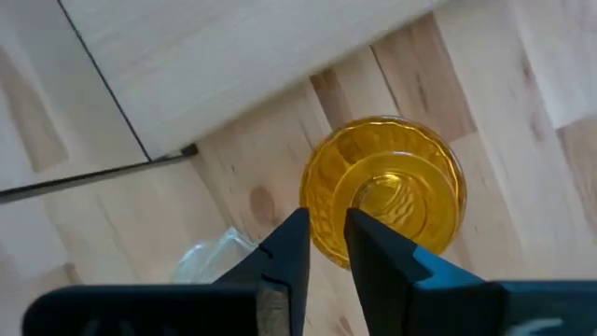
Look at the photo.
I'd like to know the vertical offset, gripper frame, from my fingers' line to the yellow vase near <384, 194>. Tell me briefly.
It's 0.5cm up.
How far should the hand move laterally to line up with the yellow vase near <384, 194>? Tell me briefly.
Estimate: 2.0cm right.
Is the yellow vase near <384, 194> beyond where the jaws end up after a 2.2cm advance along their pointing direction?
no
